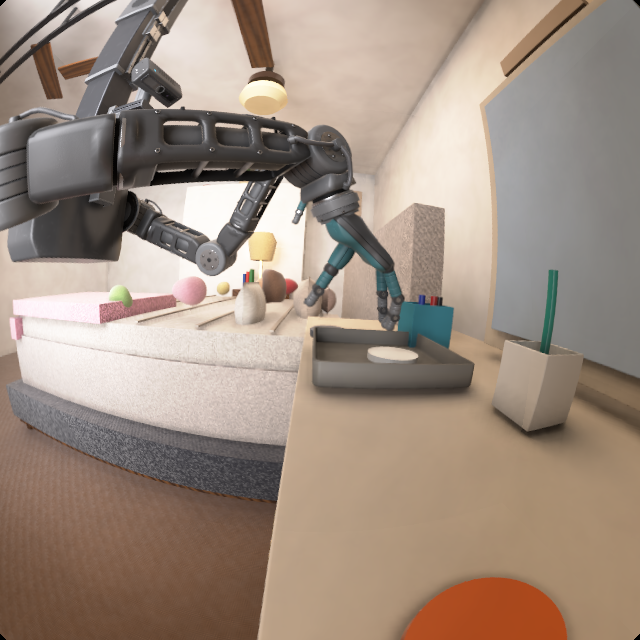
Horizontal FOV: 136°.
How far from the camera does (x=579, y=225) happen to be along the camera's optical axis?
247mm

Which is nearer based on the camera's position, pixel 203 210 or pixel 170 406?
pixel 170 406

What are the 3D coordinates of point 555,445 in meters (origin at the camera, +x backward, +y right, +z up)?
(-0.171, 0.229, -0.122)

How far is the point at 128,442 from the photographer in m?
0.812

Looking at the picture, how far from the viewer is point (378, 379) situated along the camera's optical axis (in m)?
0.316

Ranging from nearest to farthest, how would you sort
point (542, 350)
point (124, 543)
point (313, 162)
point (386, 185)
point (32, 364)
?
point (542, 350)
point (313, 162)
point (124, 543)
point (32, 364)
point (386, 185)

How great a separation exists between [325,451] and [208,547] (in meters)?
0.921

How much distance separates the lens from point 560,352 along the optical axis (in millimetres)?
224

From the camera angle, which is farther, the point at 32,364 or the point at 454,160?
the point at 454,160

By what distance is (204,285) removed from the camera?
3.628 ft

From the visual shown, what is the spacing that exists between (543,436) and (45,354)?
5.819 feet

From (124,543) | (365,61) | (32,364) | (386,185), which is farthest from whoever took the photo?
(386,185)

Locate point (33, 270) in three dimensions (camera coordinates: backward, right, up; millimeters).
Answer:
(-2126, -3889, 672)

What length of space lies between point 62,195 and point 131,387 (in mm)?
1016

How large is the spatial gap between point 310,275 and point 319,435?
384.3 cm

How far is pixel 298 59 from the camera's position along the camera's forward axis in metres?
1.382

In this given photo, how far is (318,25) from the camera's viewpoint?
101.0cm

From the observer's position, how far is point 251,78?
1.343m

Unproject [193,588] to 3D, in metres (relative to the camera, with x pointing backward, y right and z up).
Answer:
(-0.466, -0.390, -0.827)

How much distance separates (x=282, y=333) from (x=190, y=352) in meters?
0.347

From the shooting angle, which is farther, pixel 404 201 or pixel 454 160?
pixel 404 201

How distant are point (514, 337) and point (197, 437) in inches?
41.89

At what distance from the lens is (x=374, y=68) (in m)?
1.435
